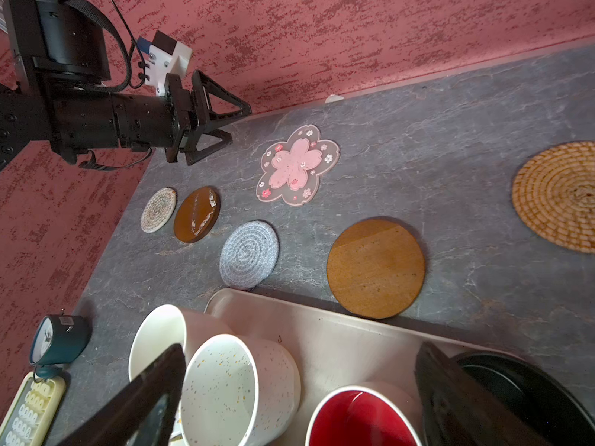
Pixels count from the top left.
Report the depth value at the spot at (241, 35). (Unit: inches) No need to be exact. About 16 inches
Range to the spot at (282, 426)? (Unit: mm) About 240 millimeters
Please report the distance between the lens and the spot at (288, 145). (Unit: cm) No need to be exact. About 46 centimeters
